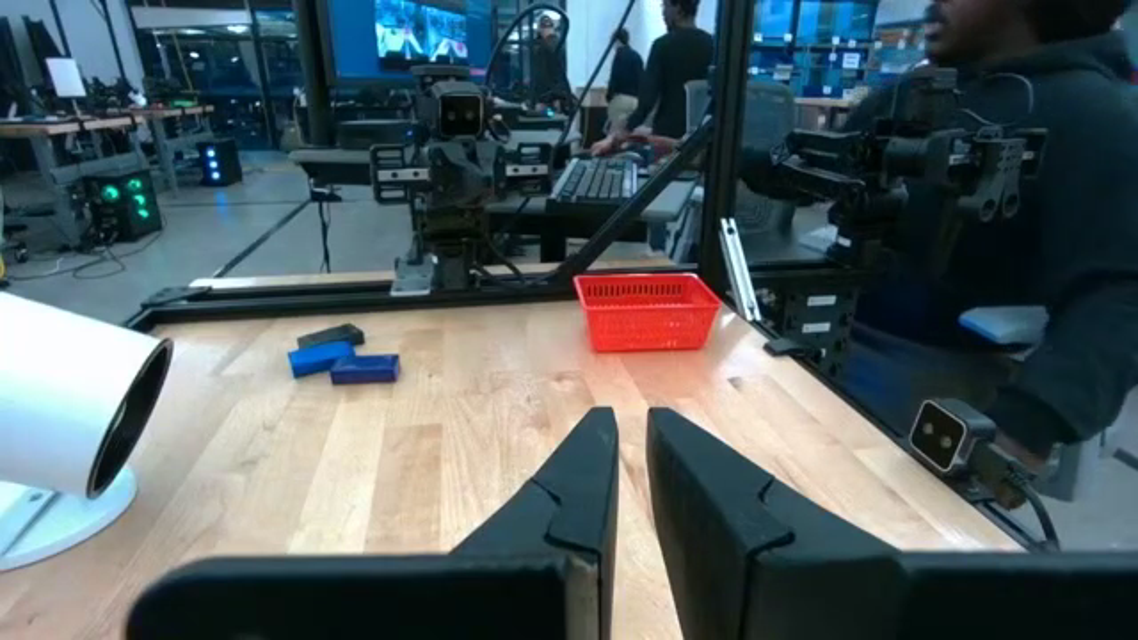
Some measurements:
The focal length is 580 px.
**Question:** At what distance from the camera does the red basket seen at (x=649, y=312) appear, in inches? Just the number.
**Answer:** 24.0

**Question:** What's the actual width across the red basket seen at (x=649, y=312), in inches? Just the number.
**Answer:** 5.6

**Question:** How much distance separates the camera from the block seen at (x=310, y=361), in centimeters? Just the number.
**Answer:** 56.4

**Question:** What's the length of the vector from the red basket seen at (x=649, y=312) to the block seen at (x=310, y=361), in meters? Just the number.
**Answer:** 0.346

